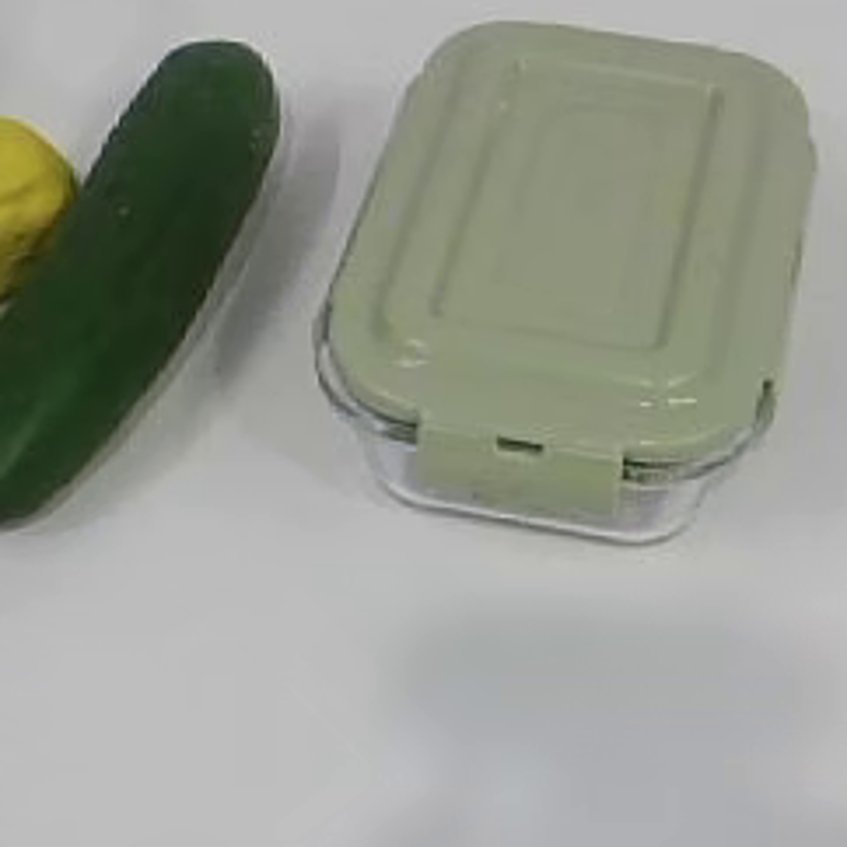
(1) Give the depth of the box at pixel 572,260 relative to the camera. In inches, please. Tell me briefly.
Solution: The depth of the box at pixel 572,260 is 15.6 inches.
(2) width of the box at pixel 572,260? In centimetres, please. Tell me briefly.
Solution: The box at pixel 572,260 is roughly 10.5 centimetres across.
